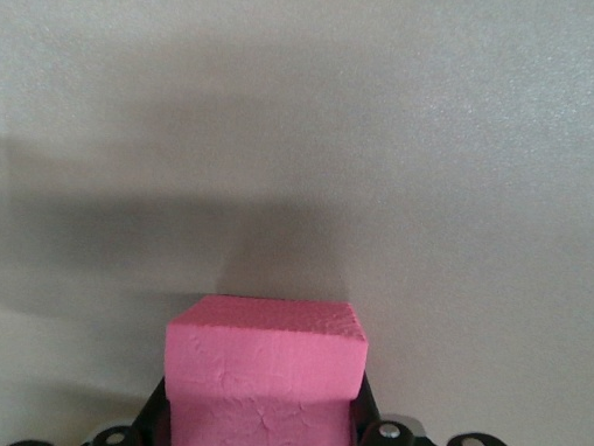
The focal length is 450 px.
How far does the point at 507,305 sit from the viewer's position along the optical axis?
0.177 metres

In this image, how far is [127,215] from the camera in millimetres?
190

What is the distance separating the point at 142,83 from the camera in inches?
7.14

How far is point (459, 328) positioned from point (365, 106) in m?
0.095

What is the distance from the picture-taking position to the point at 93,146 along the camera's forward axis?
0.614 feet

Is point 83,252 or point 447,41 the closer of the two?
point 447,41

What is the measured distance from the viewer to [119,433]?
114mm

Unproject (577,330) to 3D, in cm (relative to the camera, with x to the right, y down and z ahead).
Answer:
(11.0, 4.2, 17.6)

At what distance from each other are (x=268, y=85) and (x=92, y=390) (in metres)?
0.156

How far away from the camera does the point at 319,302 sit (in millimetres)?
183

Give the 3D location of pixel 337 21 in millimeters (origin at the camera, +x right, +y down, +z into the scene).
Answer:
(15, -76, 169)

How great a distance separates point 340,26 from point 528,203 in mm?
98

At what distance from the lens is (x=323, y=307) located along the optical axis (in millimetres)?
173

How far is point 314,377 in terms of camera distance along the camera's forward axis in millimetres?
133

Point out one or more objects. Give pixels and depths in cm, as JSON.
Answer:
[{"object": "red-pink cube", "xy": [264, 398], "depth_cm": 13.4}]

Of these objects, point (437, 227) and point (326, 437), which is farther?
point (437, 227)

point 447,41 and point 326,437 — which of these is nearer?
point 326,437

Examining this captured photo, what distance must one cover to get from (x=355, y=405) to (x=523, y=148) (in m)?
0.112
